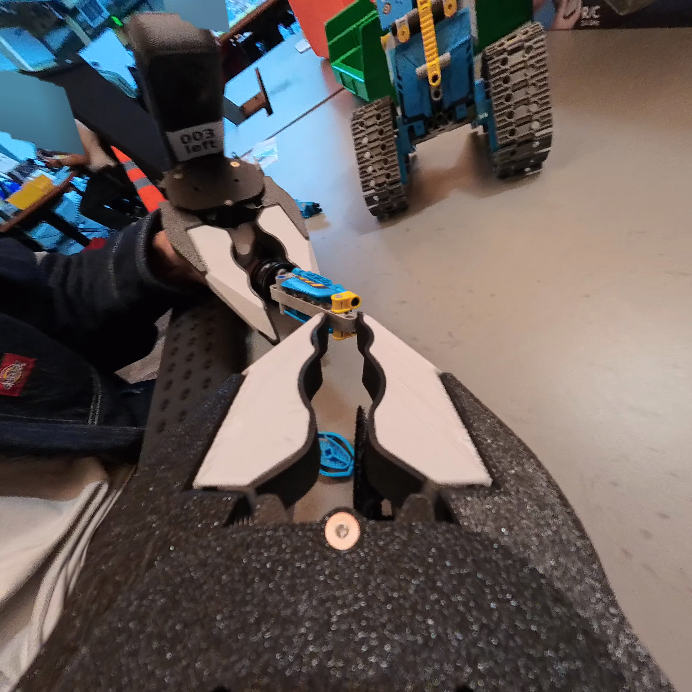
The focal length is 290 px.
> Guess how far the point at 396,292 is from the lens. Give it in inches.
Maybe 9.6 inches.
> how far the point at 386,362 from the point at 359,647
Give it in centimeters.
They're about 7.0 centimeters apart.
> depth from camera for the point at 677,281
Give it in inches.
The depth is 6.4 inches.
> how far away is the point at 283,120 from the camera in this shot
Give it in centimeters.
Maybe 65.9 centimeters.
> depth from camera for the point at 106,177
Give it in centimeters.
About 255.8 centimeters from the camera.
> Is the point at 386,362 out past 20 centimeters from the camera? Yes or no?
No.
